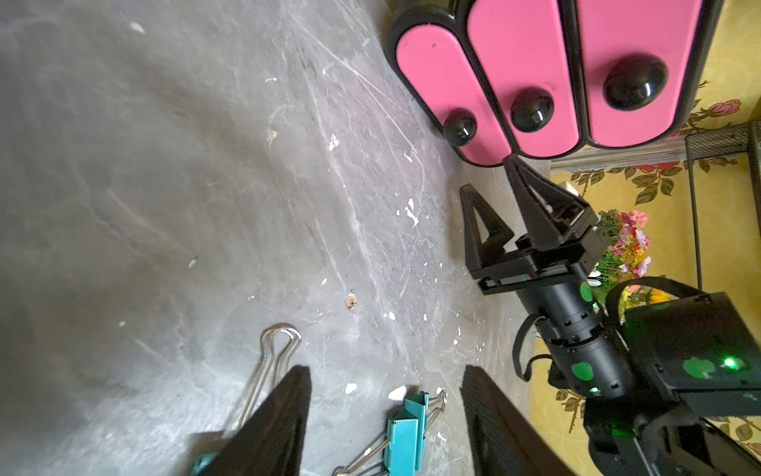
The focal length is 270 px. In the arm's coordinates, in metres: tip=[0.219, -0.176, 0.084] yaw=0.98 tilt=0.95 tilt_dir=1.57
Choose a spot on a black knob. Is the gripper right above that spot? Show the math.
Black knob: at (635, 81)
Where the gripper would land: (272, 328)
Offset right in the picture ≈ 0.152 m
Offset up in the picture ≈ 0.136 m
Picture right, in the arm's axes = (cos(yaw), sin(yaw)) = (cos(0.98), sin(0.98)) = (0.557, 0.830)
Picture up, in the arm's axes = (-sin(yaw), cos(yaw)) = (-0.830, 0.557)
Move = offset right × picture right + offset up × picture up = 0.152 × (0.557, 0.830) + 0.136 × (-0.830, 0.557) = (-0.028, 0.202) m
Target = tip + move = (0.219, -0.176) + (-0.028, 0.202) = (0.191, 0.026) m
Distance to move = √((-0.028)² + 0.202²) = 0.204 m
Lined up (within 0.02 m)? 0.204 ≥ 0.02, so no
